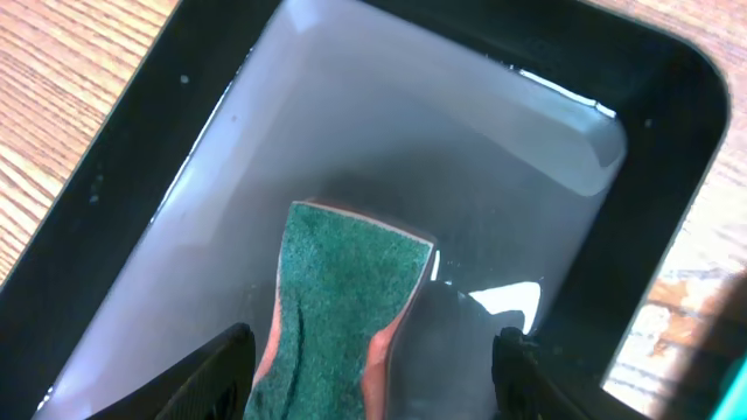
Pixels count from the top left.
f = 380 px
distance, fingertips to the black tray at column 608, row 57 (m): 0.132
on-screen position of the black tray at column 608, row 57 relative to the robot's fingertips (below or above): above
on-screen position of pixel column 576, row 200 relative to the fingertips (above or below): above
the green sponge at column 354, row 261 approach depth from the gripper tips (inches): 1.7
